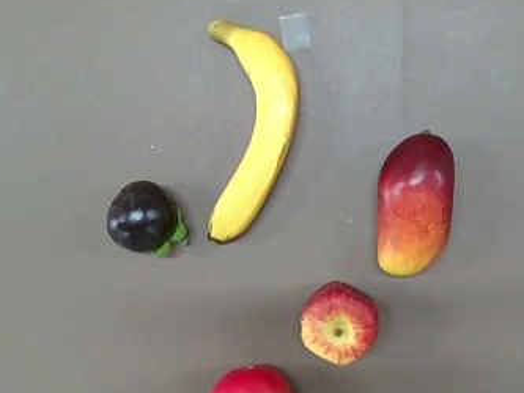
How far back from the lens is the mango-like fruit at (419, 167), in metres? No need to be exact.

0.49 metres

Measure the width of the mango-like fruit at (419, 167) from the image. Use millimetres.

60 millimetres

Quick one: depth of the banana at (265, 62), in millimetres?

510 millimetres

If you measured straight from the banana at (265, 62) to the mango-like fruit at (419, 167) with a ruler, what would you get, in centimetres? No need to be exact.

16 centimetres

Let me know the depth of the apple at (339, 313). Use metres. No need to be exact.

0.52 metres

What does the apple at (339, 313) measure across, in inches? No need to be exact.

3 inches

